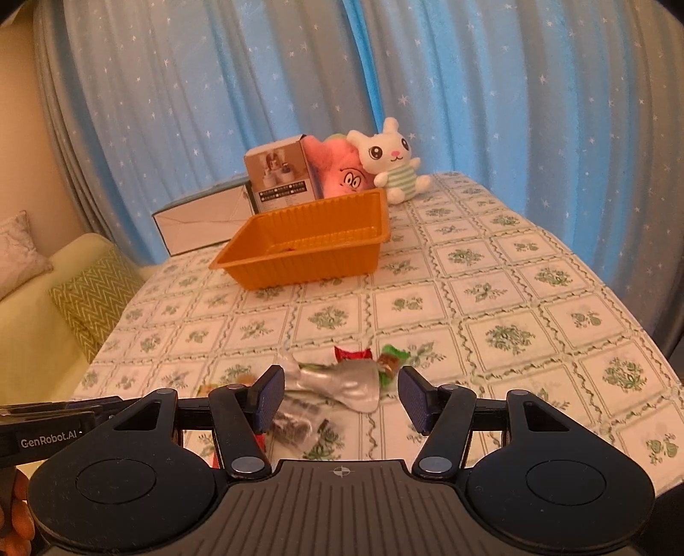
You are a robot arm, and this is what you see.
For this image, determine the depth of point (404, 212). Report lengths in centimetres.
Its depth is about 62.1 centimetres.
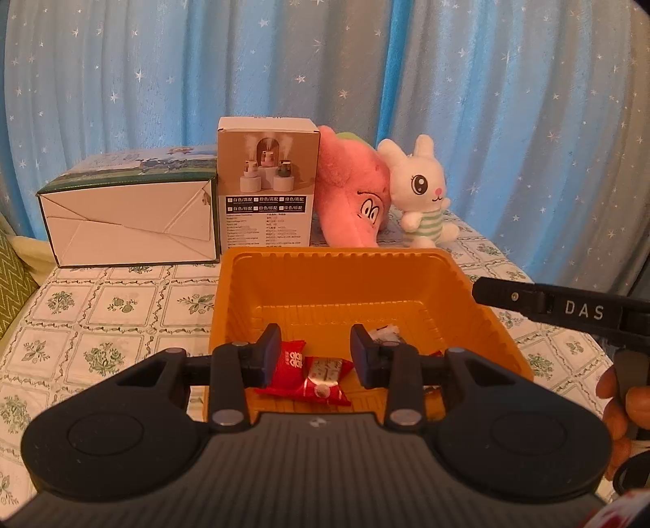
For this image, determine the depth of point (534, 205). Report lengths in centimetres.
Its depth is about 69.5 centimetres.
